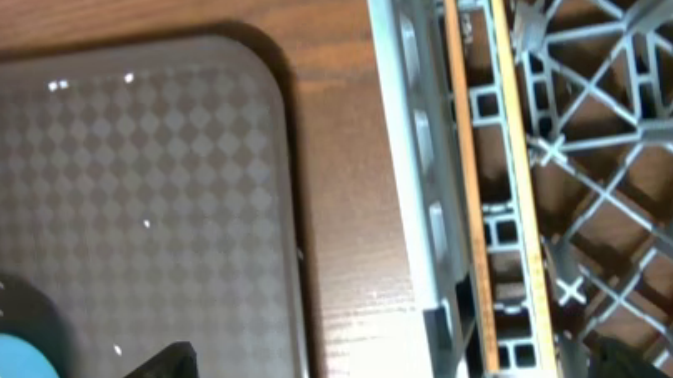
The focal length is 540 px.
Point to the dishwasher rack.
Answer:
(407, 190)

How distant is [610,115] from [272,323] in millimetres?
228

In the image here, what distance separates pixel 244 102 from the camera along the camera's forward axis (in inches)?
13.05

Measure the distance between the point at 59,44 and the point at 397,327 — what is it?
28.4 centimetres

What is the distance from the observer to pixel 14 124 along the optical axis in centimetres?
38.7

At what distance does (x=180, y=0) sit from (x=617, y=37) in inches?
9.97

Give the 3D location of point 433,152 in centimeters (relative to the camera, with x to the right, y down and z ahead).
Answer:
(4.3, -1.6, 23.1)

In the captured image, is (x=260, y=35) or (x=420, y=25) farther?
(x=260, y=35)

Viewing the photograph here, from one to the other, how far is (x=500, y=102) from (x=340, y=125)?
0.095m

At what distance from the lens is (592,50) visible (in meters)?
0.259

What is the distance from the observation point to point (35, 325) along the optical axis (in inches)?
15.61

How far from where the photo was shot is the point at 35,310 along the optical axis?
39.5 cm

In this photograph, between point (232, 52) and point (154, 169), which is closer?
point (232, 52)

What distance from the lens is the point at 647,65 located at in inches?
9.69

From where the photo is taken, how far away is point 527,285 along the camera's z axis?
0.271 meters

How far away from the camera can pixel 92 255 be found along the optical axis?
0.376m

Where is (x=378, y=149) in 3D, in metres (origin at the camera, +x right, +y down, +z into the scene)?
(0.025, -0.023, 0.311)

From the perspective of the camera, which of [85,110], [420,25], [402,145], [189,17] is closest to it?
[402,145]
